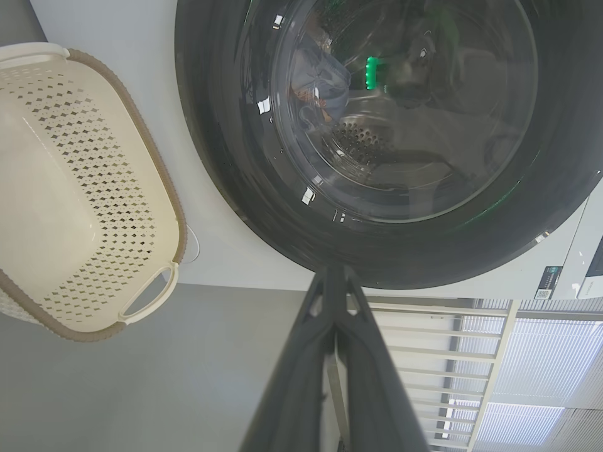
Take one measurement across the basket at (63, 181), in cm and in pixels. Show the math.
Actual size ≈ 28.9 cm
Edge pixels: (63, 49), (63, 336)
Apparent size = 336 - 49 = 287 px
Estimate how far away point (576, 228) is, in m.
0.38
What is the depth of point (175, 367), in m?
0.60
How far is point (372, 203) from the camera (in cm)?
42.4
